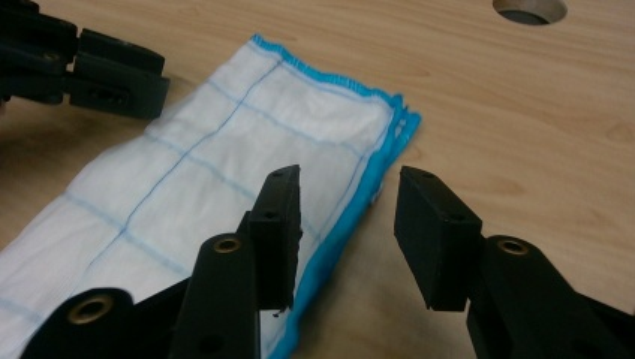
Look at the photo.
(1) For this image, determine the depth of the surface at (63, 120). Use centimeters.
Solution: ~20.7 cm
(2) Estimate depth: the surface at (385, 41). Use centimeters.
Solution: ~22.8 cm
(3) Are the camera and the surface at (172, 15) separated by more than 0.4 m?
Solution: no
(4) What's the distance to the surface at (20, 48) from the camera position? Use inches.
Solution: ~5.5 in
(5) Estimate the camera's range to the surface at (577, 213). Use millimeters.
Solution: ~149 mm
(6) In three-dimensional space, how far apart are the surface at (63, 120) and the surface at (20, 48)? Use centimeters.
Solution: ~7.7 cm
